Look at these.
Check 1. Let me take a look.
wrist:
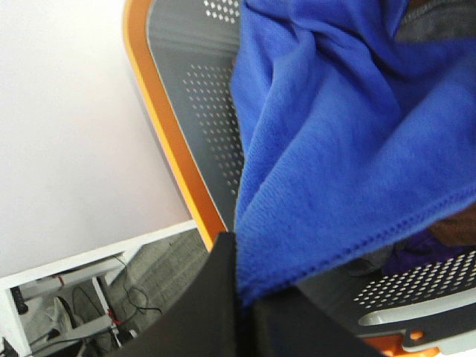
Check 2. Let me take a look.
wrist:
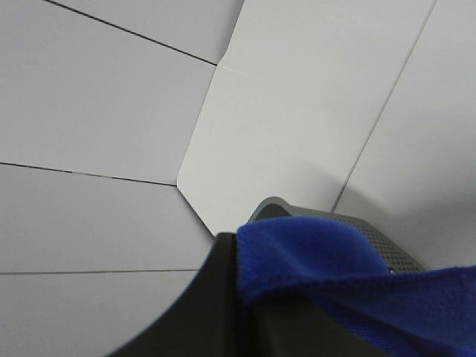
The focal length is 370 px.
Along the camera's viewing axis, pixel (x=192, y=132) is 112.5 centimeters out.
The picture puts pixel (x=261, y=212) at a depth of 54.0 centimeters.
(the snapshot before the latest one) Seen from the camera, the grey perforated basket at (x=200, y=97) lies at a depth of 40.9 centimeters.
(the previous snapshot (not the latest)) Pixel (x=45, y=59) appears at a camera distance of 38.2 centimeters.
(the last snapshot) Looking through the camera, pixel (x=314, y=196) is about 70.4 centimeters away.
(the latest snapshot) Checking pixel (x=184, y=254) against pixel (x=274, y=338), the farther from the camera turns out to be pixel (x=184, y=254).
